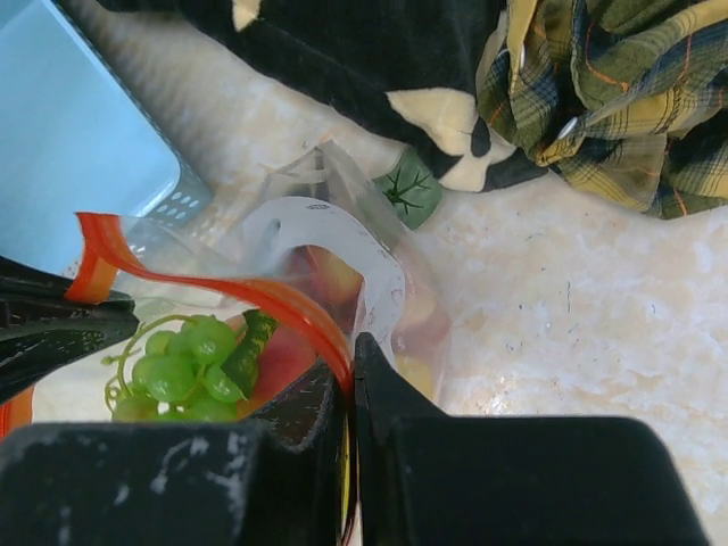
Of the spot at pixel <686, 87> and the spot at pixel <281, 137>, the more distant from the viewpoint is the spot at pixel <281, 137>.
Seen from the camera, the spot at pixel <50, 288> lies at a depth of 12.9 cm.
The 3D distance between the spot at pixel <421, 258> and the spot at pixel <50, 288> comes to 27.6 cm.
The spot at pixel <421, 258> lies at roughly 36.7 cm from the camera.
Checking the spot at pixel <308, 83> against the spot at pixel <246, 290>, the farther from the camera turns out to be the spot at pixel <308, 83>.
